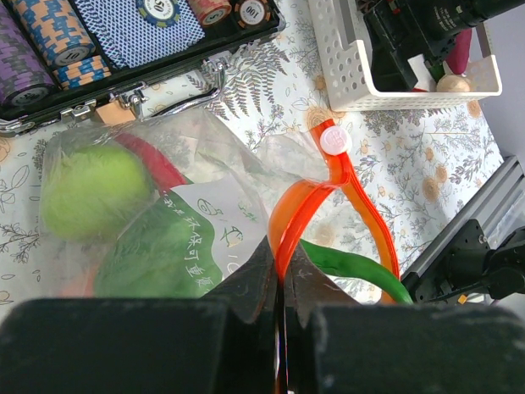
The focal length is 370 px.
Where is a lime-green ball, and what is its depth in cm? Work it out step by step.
Location: (98, 184)
Endpoints: (41, 193), (151, 193)
Size in pixels = 151 − 41 = 110 px
Real size ≈ 7.7 cm
Distance = focal length × real size ÷ size in pixels = 370 × 7.7 ÷ 110 = 25.9 cm
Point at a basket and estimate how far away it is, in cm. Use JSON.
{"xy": [355, 97], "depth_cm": 42.5}
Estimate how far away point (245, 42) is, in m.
0.373
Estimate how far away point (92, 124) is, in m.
0.305
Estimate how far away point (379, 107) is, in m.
0.478
